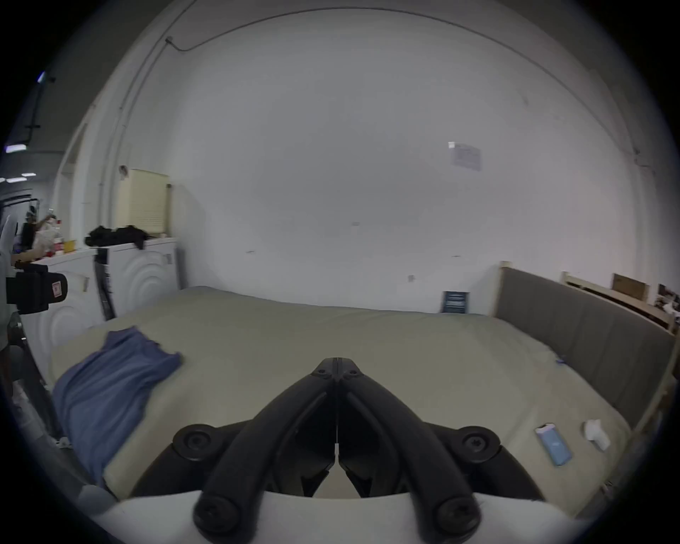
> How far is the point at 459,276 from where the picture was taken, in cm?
Depth: 107.5 cm.
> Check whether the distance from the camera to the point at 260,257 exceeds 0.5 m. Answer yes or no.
yes
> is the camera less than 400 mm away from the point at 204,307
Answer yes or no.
no
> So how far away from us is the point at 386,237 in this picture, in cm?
108.2 cm or so.
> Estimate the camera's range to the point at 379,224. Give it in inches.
I'd say 42.3 in.
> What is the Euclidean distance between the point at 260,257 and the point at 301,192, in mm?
It's about 465 mm.
